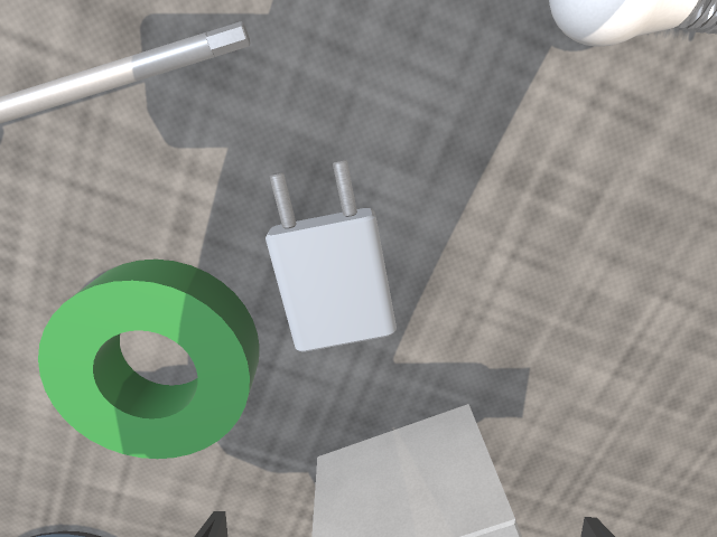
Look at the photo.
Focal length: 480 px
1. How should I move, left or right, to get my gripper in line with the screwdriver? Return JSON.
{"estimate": "left"}
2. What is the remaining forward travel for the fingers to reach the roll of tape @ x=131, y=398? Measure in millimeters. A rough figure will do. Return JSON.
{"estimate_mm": 49}
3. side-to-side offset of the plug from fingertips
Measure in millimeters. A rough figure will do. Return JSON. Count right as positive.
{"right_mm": -20}
